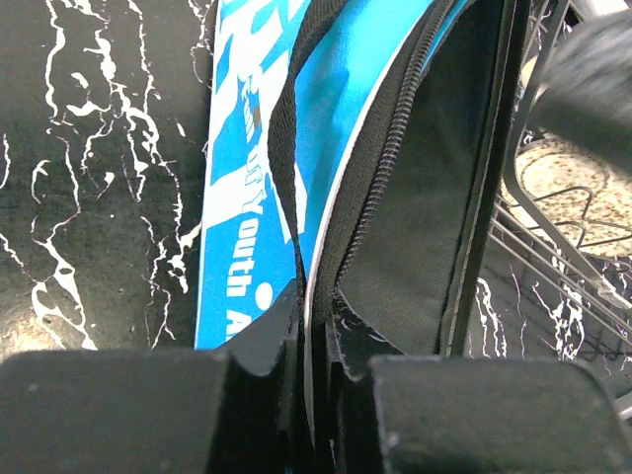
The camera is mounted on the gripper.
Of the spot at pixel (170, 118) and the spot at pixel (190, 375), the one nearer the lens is the spot at pixel (190, 375).
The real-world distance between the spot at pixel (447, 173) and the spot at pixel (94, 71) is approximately 24.0 cm.
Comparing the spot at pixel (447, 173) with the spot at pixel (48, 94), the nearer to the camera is the spot at pixel (447, 173).
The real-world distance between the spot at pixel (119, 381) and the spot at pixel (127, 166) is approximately 26.0 cm.
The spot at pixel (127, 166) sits 25.9 cm from the camera.
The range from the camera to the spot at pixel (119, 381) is 3.2 cm.
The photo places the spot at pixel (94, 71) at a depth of 25.8 cm.
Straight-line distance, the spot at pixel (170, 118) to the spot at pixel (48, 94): 7.4 cm.
